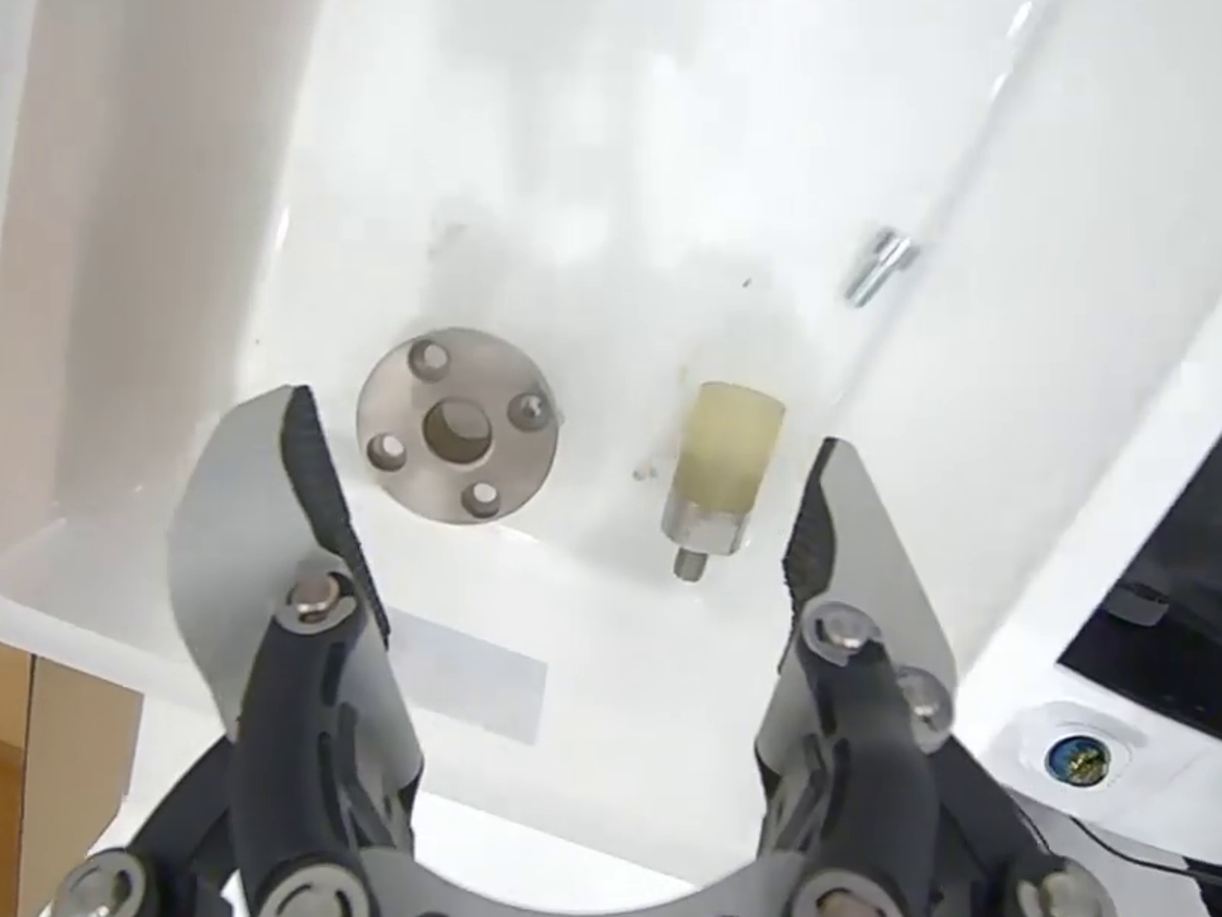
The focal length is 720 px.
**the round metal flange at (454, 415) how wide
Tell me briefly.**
The width across the round metal flange at (454, 415) works out to 5.3 cm.

